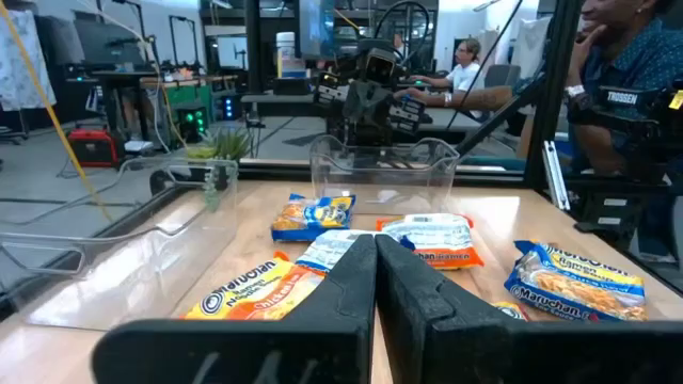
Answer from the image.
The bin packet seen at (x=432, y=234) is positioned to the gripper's right.
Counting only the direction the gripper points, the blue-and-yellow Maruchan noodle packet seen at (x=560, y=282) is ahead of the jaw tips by 21 cm.
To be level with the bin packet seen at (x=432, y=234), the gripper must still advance 31 cm.
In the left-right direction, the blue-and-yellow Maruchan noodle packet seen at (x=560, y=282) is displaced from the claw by 22 cm right.
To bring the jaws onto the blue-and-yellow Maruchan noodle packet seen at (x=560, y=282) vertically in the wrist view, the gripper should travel 15 cm down.
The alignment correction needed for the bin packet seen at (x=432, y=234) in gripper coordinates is 10 cm right and 15 cm down.
